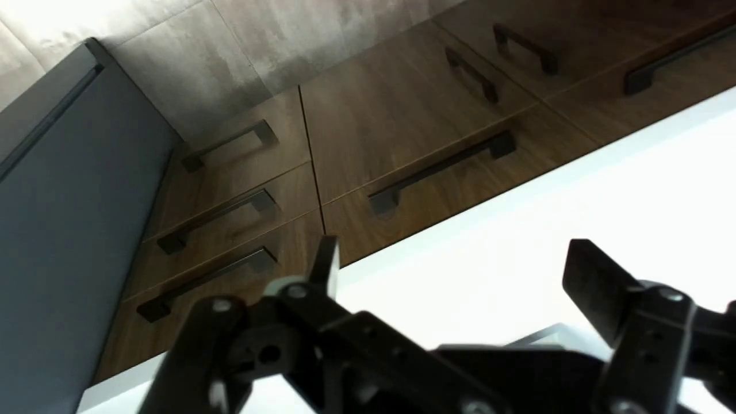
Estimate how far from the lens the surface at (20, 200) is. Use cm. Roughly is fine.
67 centimetres

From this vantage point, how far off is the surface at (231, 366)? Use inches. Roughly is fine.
4 inches

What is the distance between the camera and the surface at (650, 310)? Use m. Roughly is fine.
0.11 metres

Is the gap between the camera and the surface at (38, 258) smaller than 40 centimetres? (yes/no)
no

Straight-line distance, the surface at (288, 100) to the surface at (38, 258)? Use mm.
652 millimetres

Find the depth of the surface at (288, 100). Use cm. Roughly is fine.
111 centimetres

